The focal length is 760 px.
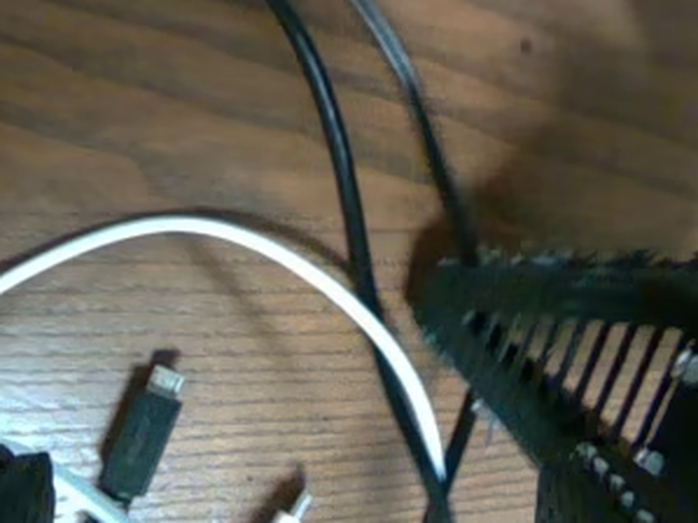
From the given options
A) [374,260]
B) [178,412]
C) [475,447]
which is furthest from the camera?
[475,447]

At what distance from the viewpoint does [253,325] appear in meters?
0.176

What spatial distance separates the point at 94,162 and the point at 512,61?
0.363 ft

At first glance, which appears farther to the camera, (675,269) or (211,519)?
(211,519)

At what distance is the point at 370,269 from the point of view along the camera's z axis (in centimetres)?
18.7

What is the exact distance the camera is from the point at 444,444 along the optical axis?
0.206m

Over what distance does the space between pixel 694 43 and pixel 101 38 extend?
0.571ft

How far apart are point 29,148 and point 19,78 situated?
0.014m

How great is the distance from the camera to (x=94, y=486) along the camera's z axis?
0.164 metres

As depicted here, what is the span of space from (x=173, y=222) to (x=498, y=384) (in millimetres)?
81

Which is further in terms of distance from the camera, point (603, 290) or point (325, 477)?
point (325, 477)

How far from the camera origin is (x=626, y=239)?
0.227m

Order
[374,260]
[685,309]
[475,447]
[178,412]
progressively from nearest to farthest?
1. [685,309]
2. [178,412]
3. [374,260]
4. [475,447]

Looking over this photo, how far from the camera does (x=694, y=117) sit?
234 millimetres

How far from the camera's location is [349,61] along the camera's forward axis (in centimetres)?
17.8

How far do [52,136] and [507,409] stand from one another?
114mm

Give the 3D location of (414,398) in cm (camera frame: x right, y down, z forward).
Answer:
(1.6, 3.4, 19.6)

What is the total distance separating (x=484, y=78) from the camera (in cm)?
19.6

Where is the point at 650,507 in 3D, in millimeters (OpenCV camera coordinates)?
(31, 25, 81)

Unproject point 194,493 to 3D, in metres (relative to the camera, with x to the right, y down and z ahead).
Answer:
(-0.036, 0.053, 0.175)

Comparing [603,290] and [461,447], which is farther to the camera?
[461,447]

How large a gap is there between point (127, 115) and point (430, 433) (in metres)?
0.110

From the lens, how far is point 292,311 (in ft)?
0.591
